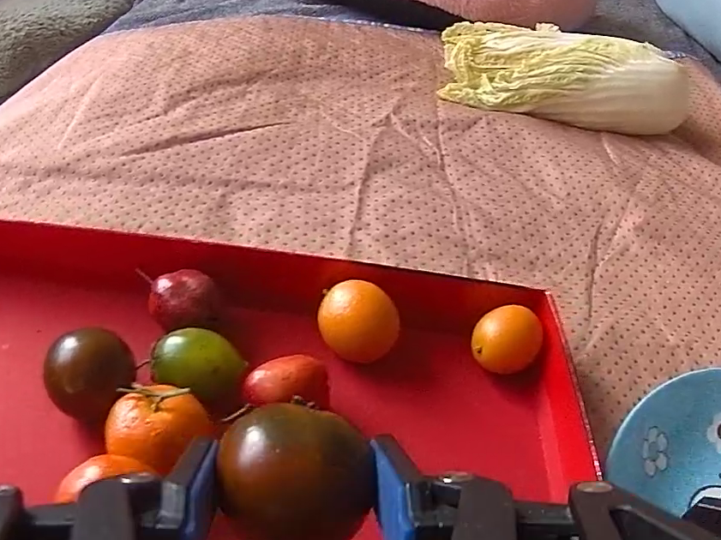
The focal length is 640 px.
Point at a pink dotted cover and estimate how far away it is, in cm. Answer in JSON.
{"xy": [281, 154], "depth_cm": 40.0}
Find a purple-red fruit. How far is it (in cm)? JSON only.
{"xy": [184, 300], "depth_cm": 26.5}
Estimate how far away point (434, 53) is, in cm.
52.9
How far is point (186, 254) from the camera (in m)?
0.287
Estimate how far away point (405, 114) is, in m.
0.443
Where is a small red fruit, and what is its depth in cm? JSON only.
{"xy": [287, 381], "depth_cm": 23.6}
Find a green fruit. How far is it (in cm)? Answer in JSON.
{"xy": [197, 362], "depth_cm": 24.5}
